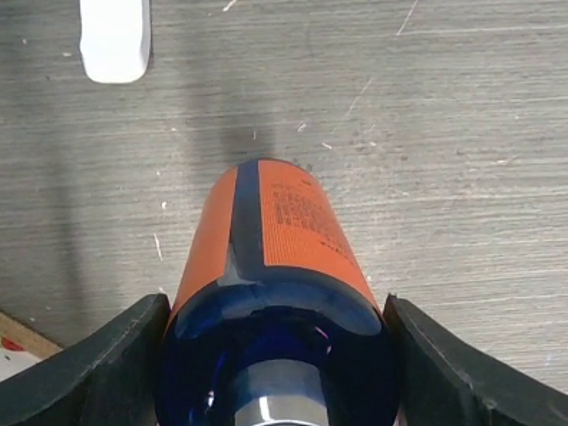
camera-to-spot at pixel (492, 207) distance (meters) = 0.324
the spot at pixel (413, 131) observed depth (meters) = 0.311
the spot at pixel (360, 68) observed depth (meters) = 0.301
